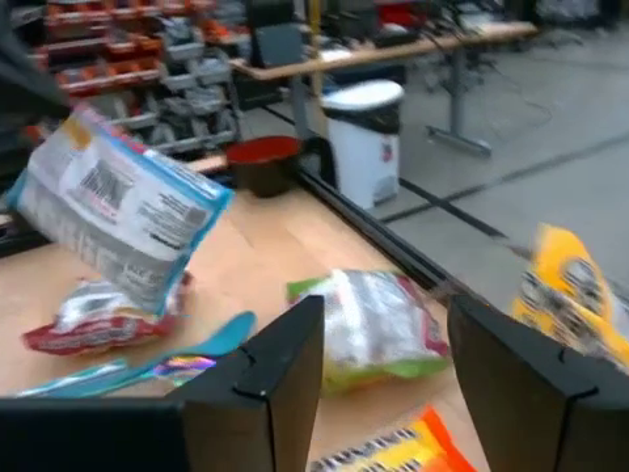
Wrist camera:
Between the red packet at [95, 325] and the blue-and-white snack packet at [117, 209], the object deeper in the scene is the red packet.
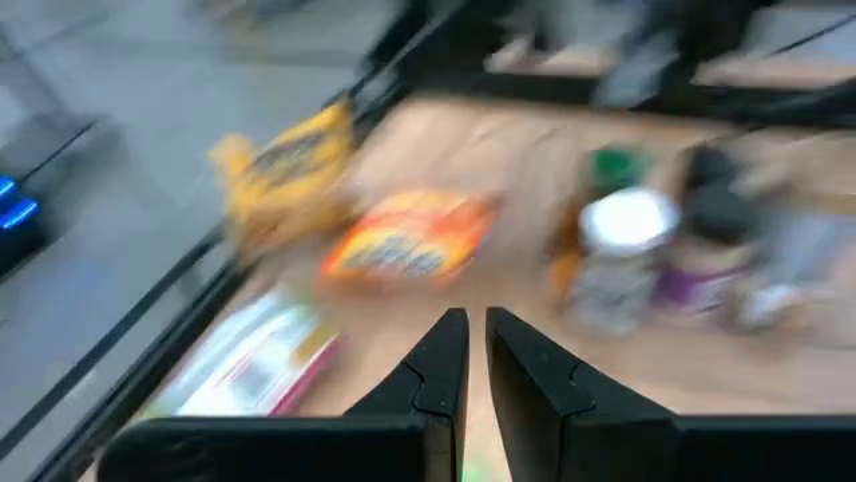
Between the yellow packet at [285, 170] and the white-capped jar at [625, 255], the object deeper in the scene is the yellow packet.
